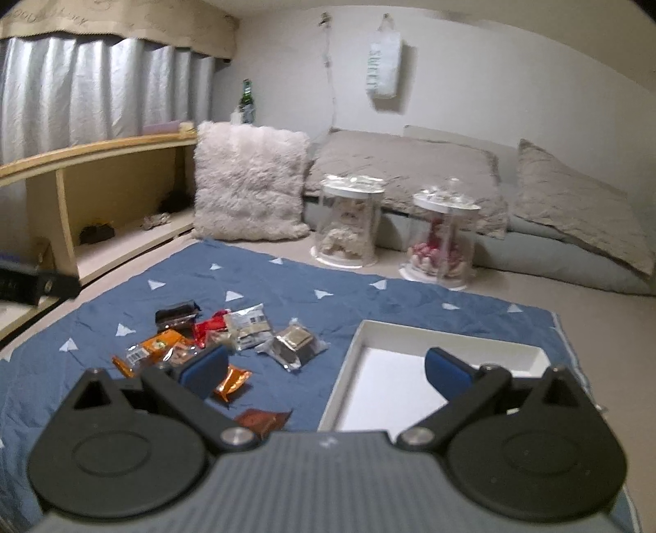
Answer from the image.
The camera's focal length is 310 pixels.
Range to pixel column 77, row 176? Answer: 25 in.
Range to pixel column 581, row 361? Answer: 18 in.
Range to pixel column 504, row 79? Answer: 36 in.
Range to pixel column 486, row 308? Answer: 24 in.
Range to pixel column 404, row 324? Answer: 22 in.
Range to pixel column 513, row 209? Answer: 35 in.
